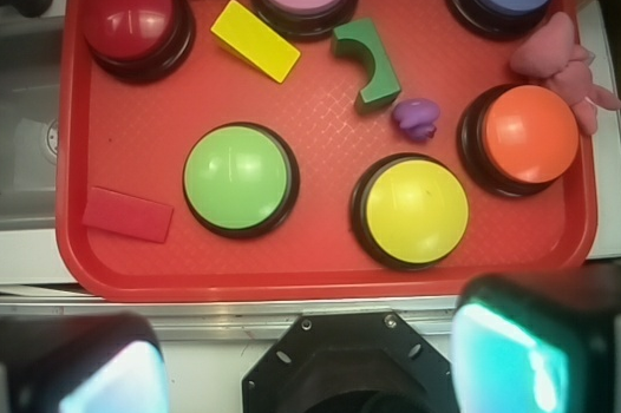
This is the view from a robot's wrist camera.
Query: Width of the pale green button at column 237, row 178 please. (in inches) Reply in plain English.
Result: Looks like 3.1 in.
Query: From the camera, how far is the red tray at column 311, row 256 in inches? Reply in plain English.
Result: I'd estimate 11.4 in.
Query: camera to the pale green button at column 237, row 178 distance pls
(in inches) Reply in plain English.
Result: The pale green button at column 237, row 178 sits about 10.2 in away.
Query: If I'm looking through this camera, how far away is the small dark green arch block at column 368, row 70 in inches? Reply in plain English.
Result: 11.4 in.
